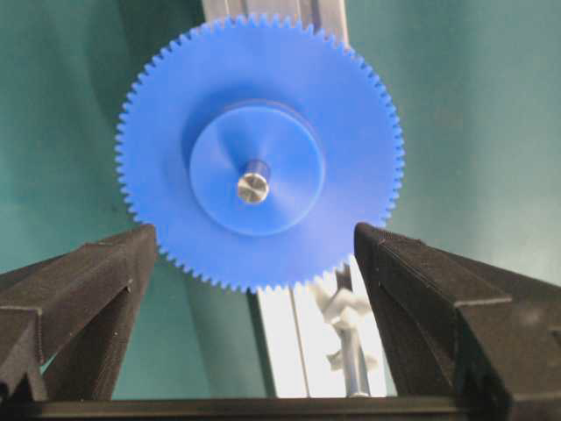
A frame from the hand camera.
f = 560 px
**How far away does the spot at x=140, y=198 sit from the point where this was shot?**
21.9cm.

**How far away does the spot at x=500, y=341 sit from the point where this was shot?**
8.8cm.

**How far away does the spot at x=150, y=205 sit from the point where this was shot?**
22.0cm.

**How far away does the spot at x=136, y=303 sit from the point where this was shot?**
15.0cm.

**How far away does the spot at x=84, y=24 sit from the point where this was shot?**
27.6cm.

